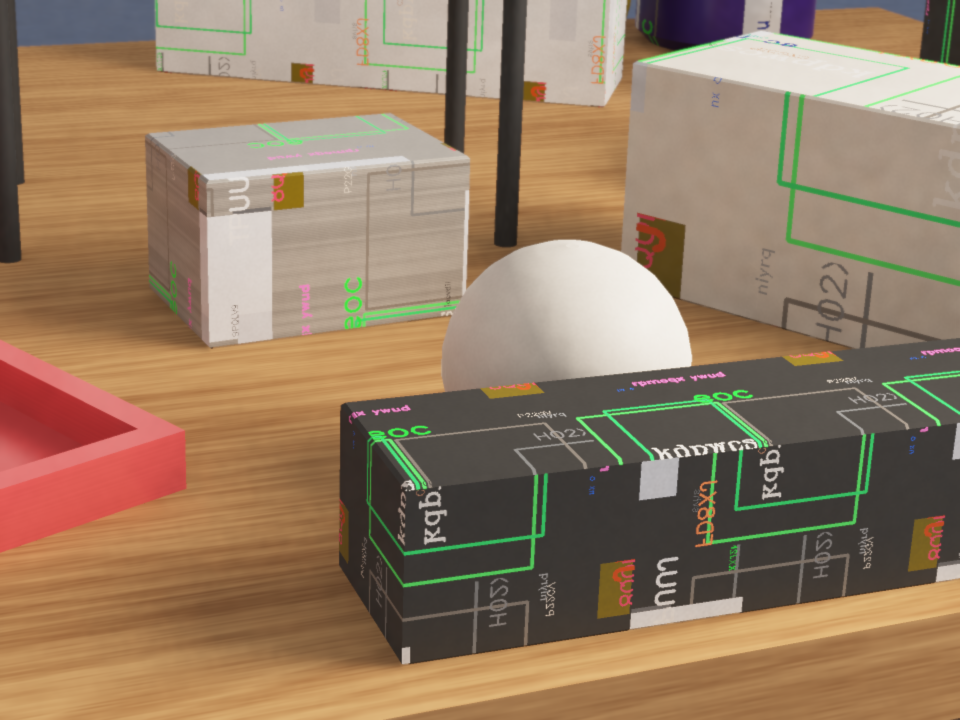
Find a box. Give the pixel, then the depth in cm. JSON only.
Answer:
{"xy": [305, 227], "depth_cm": 51.4}

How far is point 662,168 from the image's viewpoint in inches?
21.92

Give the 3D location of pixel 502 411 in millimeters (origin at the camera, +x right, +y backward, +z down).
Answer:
(5, -382, 10)

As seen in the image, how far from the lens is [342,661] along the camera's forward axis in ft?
1.19

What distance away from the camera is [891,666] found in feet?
1.28

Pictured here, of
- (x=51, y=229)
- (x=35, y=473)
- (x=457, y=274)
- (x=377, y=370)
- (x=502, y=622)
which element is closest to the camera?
(x=502, y=622)

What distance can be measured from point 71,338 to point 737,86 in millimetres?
197

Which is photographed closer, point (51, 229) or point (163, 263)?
point (163, 263)

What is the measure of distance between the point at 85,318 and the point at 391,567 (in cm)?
20.3

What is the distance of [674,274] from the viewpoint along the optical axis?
0.56m

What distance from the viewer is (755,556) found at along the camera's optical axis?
38.1 centimetres

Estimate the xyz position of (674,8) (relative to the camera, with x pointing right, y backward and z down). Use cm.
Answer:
(9.1, -89.2, -16.5)

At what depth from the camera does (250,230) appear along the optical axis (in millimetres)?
507

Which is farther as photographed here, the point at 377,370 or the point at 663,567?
the point at 377,370

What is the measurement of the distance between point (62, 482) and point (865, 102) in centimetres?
24.1

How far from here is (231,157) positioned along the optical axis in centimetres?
52.0

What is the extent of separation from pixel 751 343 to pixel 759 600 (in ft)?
0.52

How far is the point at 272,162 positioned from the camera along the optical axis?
516 mm
